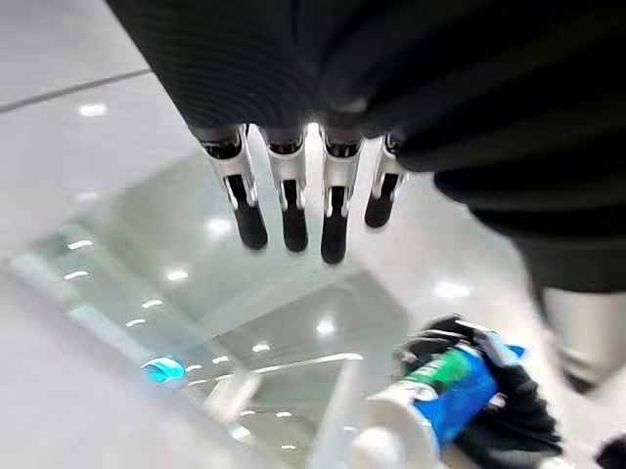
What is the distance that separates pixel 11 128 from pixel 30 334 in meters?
0.337

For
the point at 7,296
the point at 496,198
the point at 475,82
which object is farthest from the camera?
the point at 7,296

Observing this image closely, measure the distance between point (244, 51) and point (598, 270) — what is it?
4.39 inches

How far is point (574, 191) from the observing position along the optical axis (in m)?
0.063

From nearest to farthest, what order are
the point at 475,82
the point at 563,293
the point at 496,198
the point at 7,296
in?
the point at 475,82
the point at 496,198
the point at 563,293
the point at 7,296

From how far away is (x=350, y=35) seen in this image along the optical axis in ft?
0.163

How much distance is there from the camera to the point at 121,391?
0.471 m

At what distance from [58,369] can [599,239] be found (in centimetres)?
59.0

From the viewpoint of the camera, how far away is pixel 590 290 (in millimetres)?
102

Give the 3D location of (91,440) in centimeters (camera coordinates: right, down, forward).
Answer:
(-32.1, 26.5, 42.7)

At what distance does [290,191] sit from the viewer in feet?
0.505

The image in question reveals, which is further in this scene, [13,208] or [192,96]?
[13,208]

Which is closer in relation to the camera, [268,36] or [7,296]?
[268,36]

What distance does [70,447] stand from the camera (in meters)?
0.410

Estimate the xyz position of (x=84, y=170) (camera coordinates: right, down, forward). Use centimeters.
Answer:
(-41.6, -14.6, 54.1)

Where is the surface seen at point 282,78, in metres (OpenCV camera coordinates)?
(-0.008, -0.038, 0.066)

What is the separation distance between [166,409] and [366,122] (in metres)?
0.585

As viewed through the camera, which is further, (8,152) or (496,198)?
(8,152)

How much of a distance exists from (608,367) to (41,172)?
72.1 centimetres

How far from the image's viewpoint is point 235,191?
131 millimetres

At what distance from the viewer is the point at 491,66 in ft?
0.161

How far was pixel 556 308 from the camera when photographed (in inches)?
4.68

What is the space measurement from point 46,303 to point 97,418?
0.608ft
